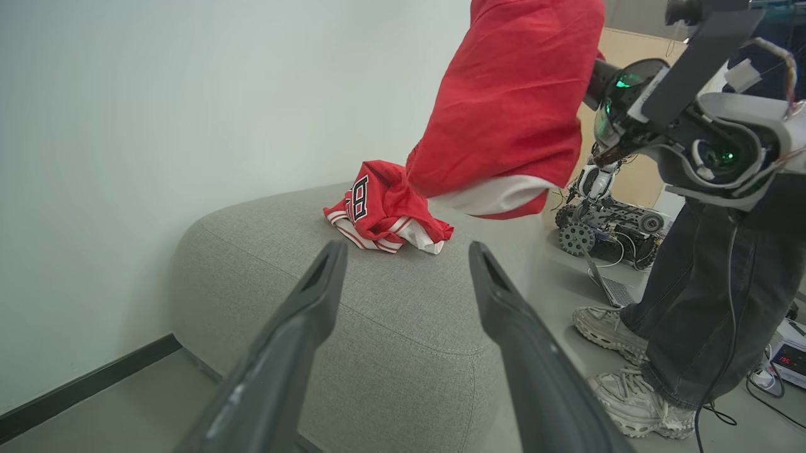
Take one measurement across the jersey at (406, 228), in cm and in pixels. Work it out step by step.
Actual span ≈ 17.1 cm
Edges: (353, 183), (436, 254)
Span in the image = sqrt((436 - 353)^2 + (254 - 183)^2) = 109 px
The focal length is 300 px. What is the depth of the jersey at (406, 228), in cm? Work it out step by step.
Distance from the camera = focal length * actual span / span in the image = 300 * 17.1 / 109 = 47.1 cm
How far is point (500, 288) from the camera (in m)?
0.093
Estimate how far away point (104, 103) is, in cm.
36.6
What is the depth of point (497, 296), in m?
0.091
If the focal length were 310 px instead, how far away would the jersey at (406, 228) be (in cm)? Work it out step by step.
Distance from the camera = focal length * actual span / span in the image = 310 * 17.1 / 109 = 48.6 cm
